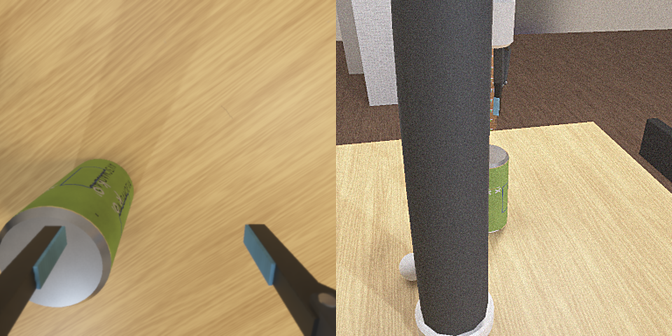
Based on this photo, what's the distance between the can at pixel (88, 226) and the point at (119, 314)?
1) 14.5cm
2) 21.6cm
2
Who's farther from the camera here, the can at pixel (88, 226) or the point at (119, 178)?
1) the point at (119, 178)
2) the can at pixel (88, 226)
1
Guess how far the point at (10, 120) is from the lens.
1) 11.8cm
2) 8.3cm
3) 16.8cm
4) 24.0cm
4
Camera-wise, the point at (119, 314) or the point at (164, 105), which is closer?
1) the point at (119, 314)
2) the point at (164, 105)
2
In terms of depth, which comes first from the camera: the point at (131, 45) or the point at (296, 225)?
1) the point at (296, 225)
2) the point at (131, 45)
2
